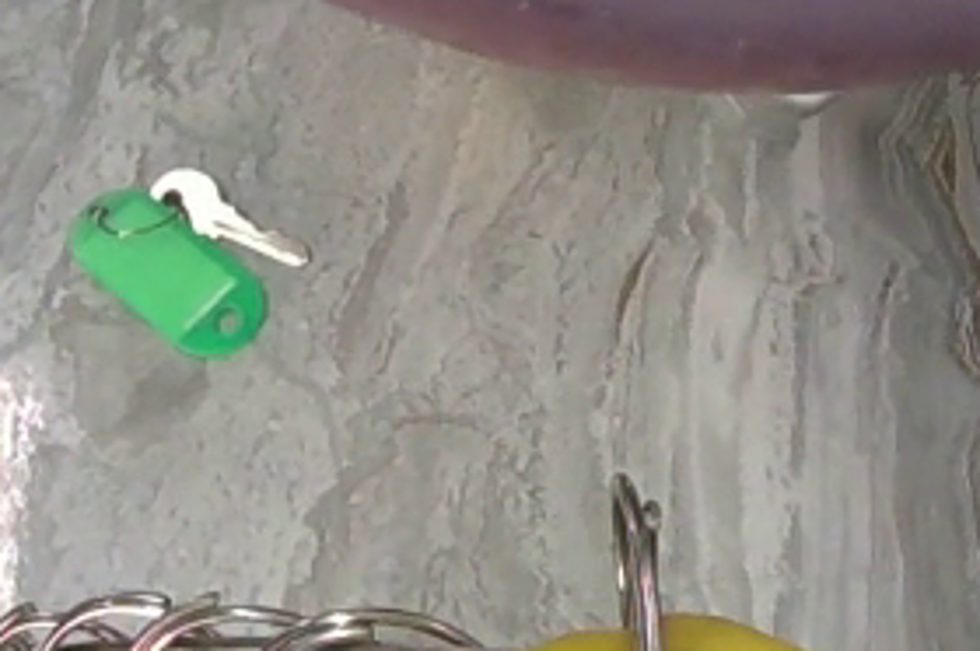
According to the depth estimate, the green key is 30 cm from the camera.
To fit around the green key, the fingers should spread 2 cm.
